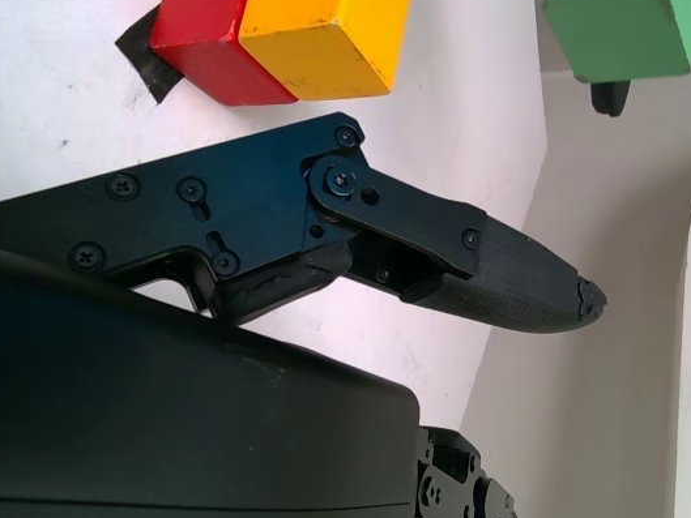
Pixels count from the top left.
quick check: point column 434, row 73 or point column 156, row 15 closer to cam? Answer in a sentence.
Weighing point column 434, row 73 against point column 156, row 15 for camera distance, the nearer is point column 156, row 15.

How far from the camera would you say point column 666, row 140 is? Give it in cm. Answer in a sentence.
The distance from the camera to point column 666, row 140 is 113.1 centimetres.

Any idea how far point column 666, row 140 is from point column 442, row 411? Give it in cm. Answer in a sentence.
The real-world distance between point column 666, row 140 and point column 442, row 411 is approximately 92.2 centimetres.

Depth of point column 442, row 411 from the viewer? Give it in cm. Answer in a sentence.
In this image, the depth of point column 442, row 411 is roughly 62.5 centimetres.

